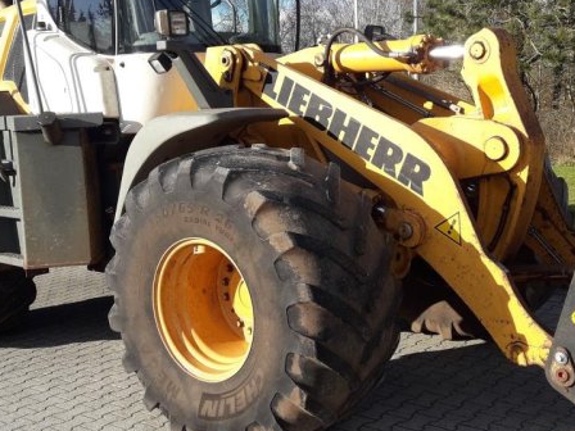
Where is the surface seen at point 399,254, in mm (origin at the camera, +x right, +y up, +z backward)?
(565, -197, -4525)

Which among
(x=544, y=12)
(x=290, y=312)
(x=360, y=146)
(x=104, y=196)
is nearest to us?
(x=290, y=312)

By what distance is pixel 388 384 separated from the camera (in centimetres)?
527

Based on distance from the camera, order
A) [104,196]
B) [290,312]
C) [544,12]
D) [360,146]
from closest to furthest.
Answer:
[290,312] → [360,146] → [104,196] → [544,12]

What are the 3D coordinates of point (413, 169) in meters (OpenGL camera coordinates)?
(0.62, 0.22, -4.41)

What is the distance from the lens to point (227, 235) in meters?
4.16

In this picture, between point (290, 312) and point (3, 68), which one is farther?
point (3, 68)

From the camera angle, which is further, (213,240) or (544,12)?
(544,12)

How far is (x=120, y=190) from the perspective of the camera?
5071 mm

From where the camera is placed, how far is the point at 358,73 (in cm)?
550

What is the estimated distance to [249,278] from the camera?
162 inches

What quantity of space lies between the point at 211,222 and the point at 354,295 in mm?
774

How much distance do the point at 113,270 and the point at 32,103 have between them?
1.92 metres

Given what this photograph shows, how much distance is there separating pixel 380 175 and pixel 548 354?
3.99 feet

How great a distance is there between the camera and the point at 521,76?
5285 mm

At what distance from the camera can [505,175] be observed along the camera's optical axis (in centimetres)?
481

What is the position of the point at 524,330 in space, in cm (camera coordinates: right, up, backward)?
(109, -53, -411)

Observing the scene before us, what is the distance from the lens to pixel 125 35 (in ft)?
17.4

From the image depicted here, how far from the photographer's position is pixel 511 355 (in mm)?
4169

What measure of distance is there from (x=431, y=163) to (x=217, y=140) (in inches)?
49.7

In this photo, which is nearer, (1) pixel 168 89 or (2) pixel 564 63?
(1) pixel 168 89

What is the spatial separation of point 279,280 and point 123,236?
1.02 m

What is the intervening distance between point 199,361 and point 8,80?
286 centimetres
